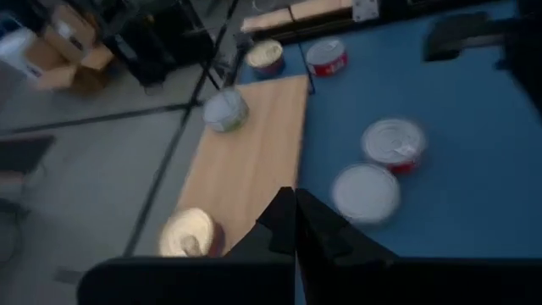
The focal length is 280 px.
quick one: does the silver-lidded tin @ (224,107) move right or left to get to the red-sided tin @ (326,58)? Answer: right
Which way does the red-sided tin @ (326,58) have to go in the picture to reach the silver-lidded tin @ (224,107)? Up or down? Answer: down
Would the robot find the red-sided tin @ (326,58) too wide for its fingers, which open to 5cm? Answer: yes
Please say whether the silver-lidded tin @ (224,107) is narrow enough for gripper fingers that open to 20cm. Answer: yes
